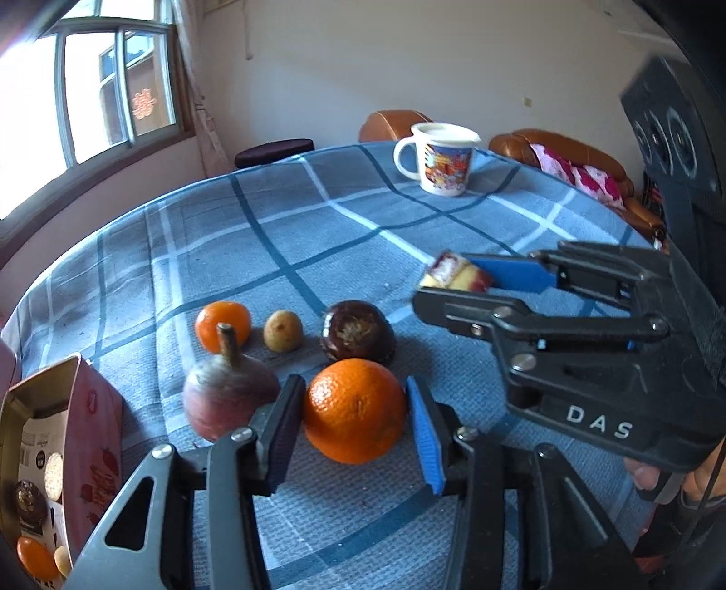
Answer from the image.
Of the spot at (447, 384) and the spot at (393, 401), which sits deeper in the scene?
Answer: the spot at (447, 384)
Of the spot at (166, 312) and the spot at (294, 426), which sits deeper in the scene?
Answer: the spot at (166, 312)
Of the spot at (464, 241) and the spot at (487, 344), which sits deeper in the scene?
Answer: the spot at (464, 241)
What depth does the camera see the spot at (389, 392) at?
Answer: roughly 10.6 centimetres
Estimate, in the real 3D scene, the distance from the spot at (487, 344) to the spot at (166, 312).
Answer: roughly 25.6 centimetres
